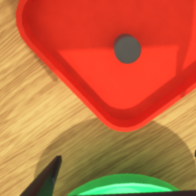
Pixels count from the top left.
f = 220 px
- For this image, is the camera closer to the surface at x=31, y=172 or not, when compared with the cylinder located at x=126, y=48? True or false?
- False.
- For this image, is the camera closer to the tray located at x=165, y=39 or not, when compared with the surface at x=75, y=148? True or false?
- True.
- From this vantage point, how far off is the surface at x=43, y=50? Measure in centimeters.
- Around 19.9 cm.
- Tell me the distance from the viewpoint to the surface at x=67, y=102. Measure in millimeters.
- Around 230 mm.
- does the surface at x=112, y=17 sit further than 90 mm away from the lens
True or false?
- True.
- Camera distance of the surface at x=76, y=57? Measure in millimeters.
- Around 209 mm.
